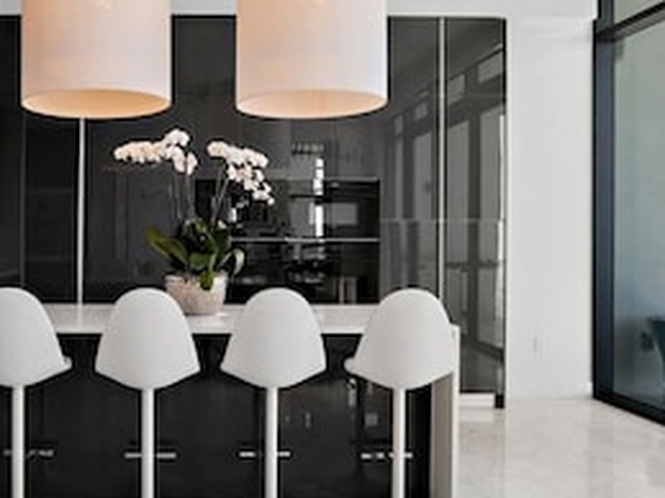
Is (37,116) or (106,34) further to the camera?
(37,116)

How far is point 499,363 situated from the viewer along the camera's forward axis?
595 cm

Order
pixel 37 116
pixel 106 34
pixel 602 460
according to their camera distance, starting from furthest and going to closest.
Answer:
pixel 37 116 → pixel 602 460 → pixel 106 34

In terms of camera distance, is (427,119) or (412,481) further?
(427,119)

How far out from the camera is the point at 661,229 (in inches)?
216

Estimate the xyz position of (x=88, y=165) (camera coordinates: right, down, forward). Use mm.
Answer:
(-1586, -543, 5587)

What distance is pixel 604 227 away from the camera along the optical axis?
19.9 ft

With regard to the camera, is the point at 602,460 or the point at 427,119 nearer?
the point at 602,460

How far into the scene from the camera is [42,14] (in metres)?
3.02

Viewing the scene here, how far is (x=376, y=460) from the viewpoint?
3.67m

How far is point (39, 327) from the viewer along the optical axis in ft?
10.4

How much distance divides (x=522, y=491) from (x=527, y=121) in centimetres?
291

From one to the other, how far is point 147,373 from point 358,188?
2.87m

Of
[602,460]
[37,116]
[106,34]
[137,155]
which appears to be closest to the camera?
[106,34]

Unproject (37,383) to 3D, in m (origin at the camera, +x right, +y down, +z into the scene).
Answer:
(-1.18, 0.54, 3.44)

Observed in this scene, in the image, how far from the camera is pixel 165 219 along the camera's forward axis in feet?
18.4

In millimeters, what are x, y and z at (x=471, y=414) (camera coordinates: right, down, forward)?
(890, 1067, 5676)

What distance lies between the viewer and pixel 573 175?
6074mm

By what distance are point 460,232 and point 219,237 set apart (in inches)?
99.4

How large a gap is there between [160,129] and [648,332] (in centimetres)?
340

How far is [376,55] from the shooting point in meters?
3.15

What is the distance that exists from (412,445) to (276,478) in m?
0.66

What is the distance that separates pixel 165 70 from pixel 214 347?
1.14 meters
